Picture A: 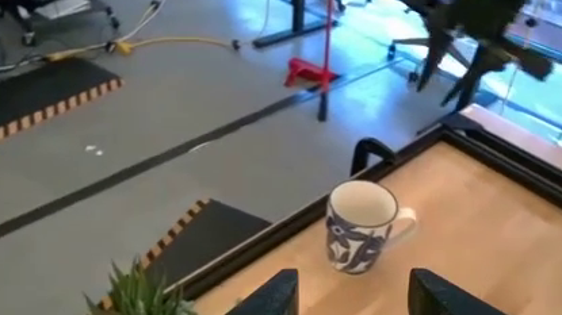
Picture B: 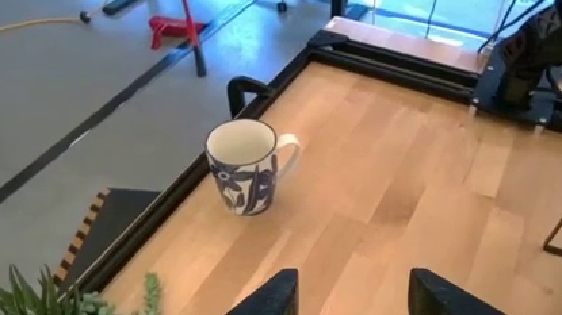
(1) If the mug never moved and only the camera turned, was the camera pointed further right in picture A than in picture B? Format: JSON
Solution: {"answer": "no"}
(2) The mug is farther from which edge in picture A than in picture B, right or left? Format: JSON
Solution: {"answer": "left"}
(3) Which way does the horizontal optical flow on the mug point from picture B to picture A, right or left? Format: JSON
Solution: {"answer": "right"}
